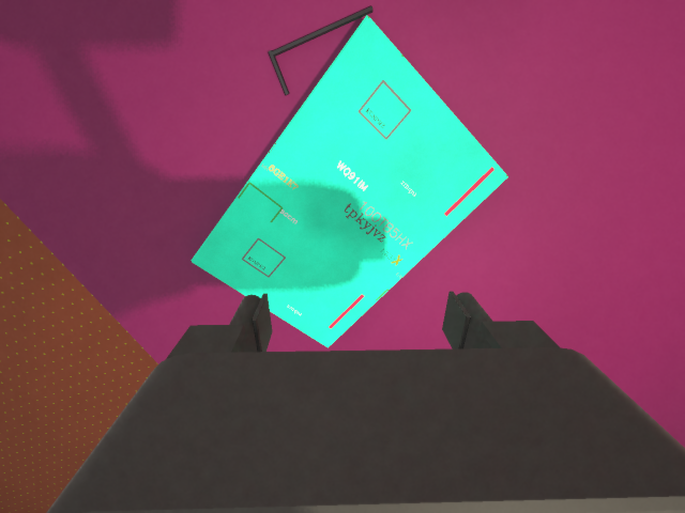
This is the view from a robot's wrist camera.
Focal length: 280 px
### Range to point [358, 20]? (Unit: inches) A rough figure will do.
The depth is 7 inches.

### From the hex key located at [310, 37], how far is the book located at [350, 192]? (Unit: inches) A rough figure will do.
Roughly 4 inches.

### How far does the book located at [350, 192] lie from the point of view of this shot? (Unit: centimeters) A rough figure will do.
Around 20 centimeters.

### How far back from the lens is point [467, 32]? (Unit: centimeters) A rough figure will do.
The depth is 18 centimeters.

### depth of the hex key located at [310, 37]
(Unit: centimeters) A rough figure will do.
I'd estimate 17 centimeters.

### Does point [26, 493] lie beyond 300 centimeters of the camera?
No

